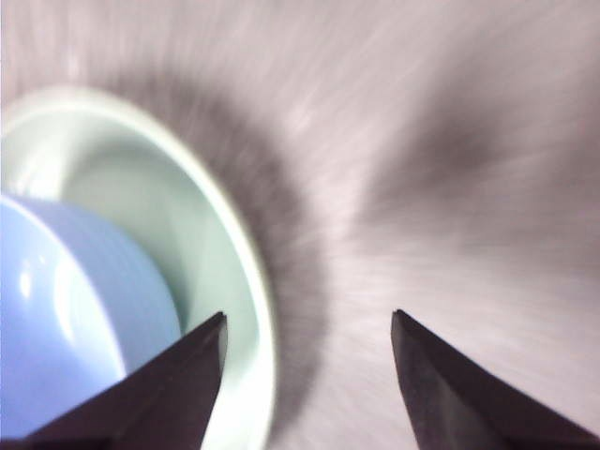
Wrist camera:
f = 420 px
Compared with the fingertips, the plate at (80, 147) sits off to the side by 0.106 m to the left.
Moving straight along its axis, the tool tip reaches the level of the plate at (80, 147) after 0.093 m.
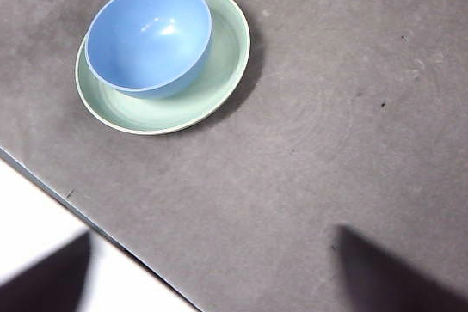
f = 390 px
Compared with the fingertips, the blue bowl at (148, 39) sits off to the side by 0.077 m to the left.
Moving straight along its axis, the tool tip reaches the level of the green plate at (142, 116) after 0.302 m.
